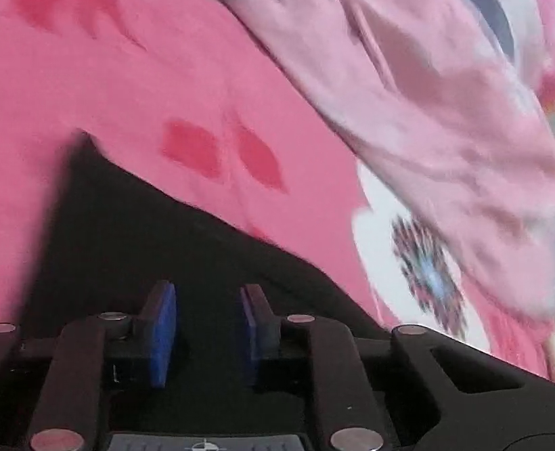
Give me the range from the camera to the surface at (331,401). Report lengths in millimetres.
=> About 79 mm.
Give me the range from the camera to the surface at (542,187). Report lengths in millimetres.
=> About 661 mm.
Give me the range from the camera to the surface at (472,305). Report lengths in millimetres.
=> About 539 mm.
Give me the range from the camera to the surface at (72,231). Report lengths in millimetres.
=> About 177 mm.
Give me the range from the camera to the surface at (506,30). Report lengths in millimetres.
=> About 697 mm.
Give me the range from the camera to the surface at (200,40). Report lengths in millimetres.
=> About 367 mm.
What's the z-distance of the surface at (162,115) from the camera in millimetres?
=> About 278 mm.
